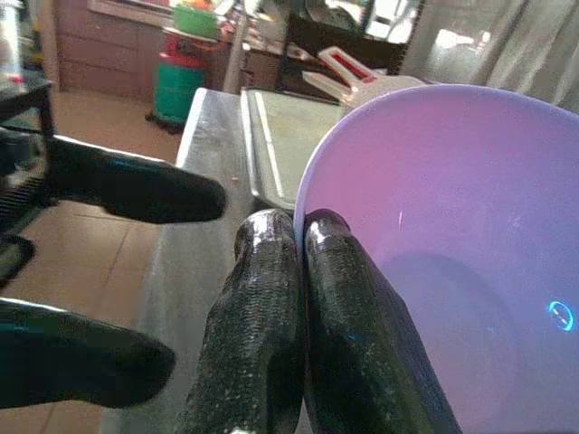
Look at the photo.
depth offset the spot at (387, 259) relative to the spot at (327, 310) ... 0.082m
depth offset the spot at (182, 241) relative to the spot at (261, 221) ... 0.173m
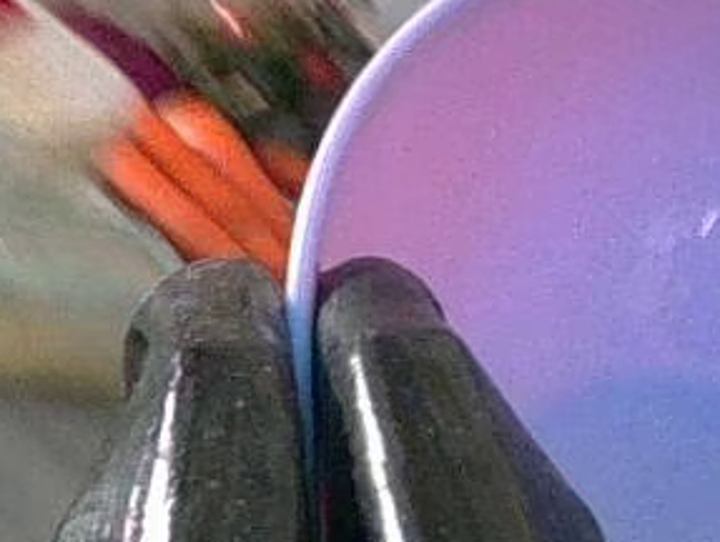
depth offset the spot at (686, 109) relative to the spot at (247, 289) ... 0.055m
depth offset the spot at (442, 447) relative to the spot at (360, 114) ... -0.036m
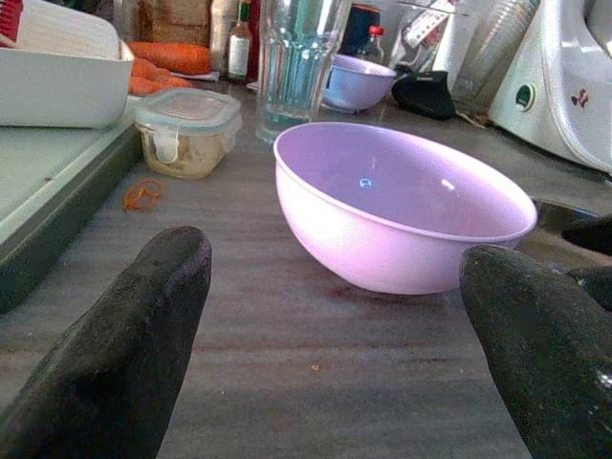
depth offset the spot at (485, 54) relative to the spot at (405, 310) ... 0.457m
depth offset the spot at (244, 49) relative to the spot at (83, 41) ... 0.258m
